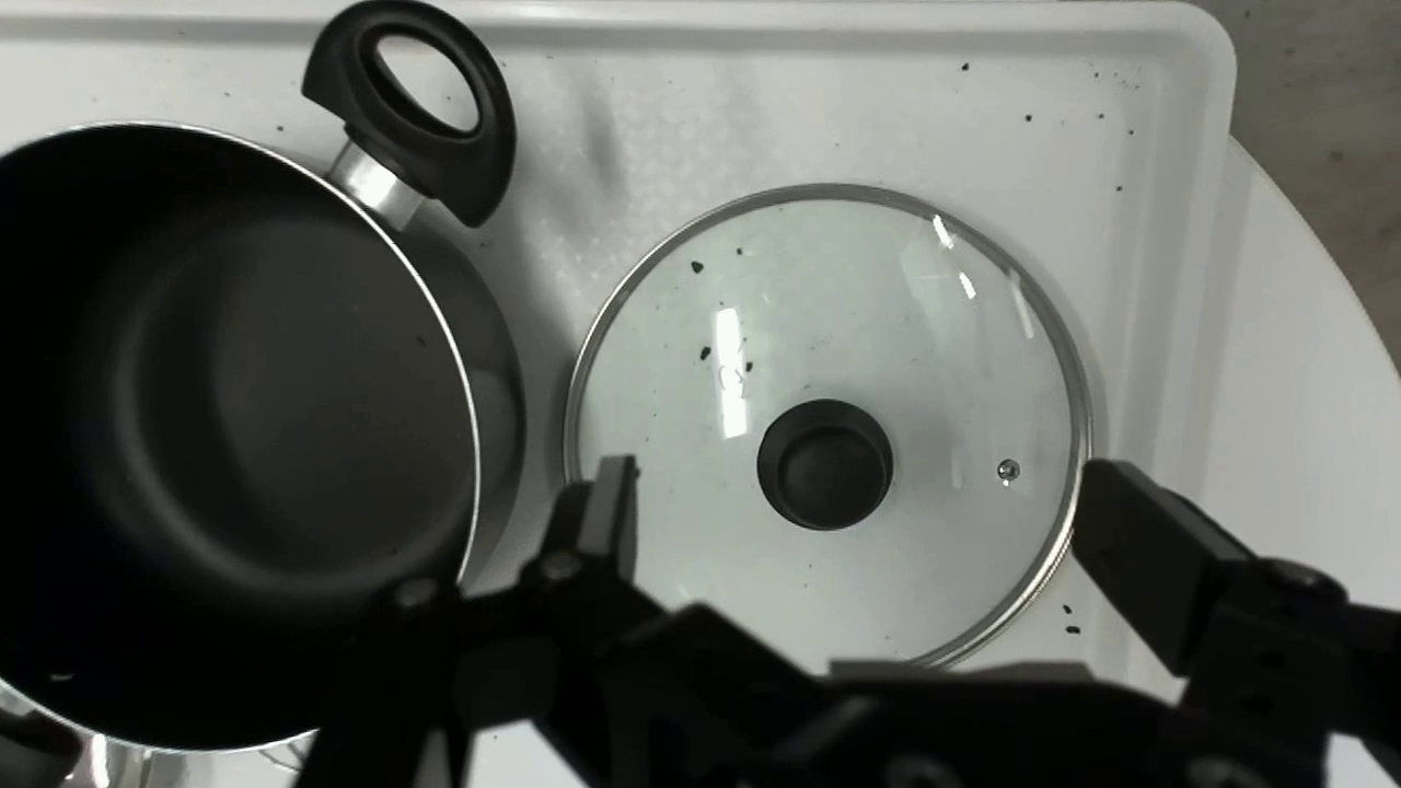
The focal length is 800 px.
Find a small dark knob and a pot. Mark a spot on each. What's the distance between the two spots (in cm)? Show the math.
Small dark knob: at (824, 450), depth ≈ 32.9 cm
Pot: at (269, 428), depth ≈ 41.0 cm
Difference in the image plane ≈ 27.1 cm
Depth difference = 41.0 − 32.9 = 8.1 cm
Straight-line distance = √(difference in the image plane² + depth difference²) = √(27.1² + 8.1²) = 28.3 cm
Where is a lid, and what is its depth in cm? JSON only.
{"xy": [829, 373], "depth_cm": 38.0}
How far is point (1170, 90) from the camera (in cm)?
33.8
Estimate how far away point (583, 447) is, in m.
0.397
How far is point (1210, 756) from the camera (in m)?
0.074
